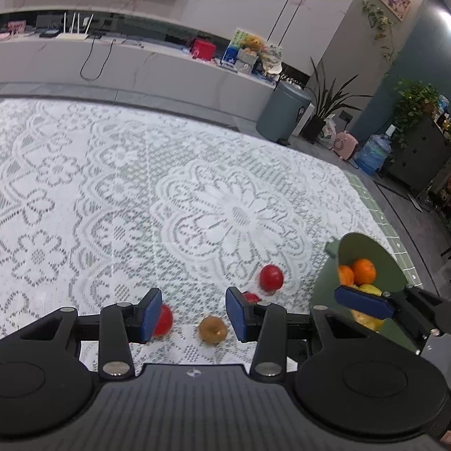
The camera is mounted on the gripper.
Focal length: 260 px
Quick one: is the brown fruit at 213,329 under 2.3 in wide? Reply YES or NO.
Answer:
YES
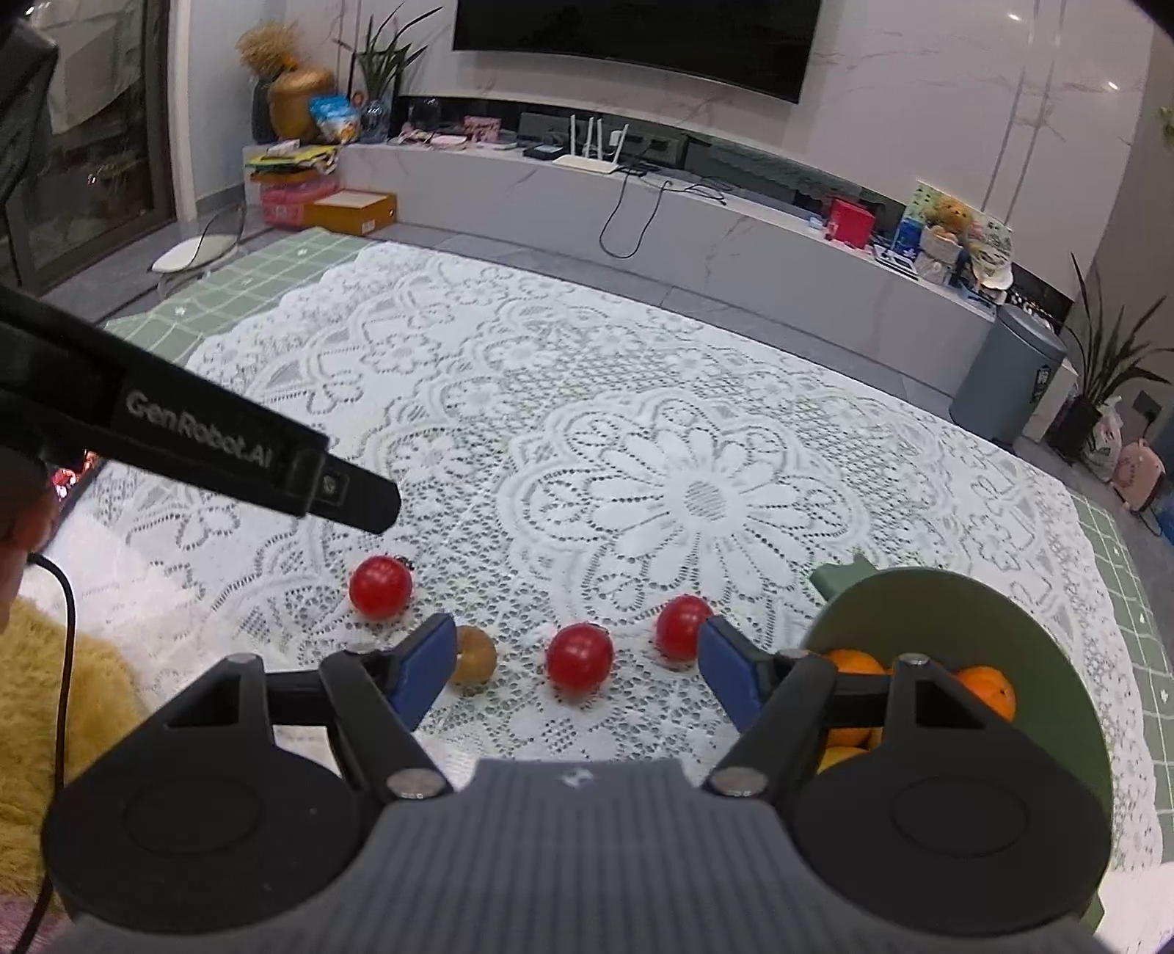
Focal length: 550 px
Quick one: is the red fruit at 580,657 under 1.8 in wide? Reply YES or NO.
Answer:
YES
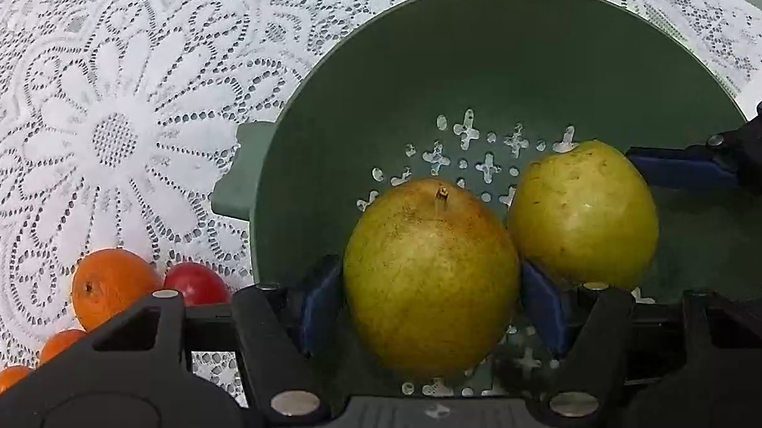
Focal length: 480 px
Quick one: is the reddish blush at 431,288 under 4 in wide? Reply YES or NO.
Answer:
YES
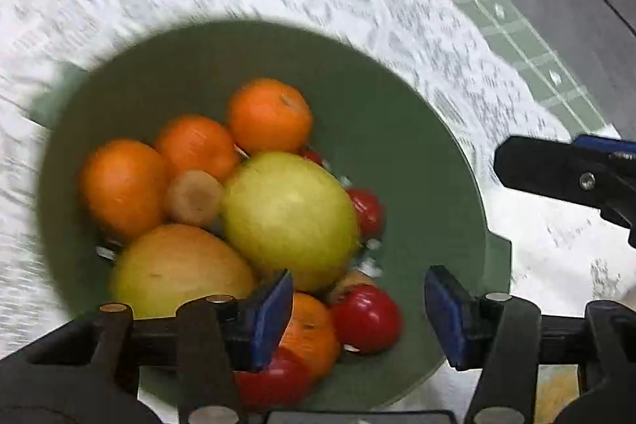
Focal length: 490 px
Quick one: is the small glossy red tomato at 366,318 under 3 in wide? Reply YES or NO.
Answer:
YES
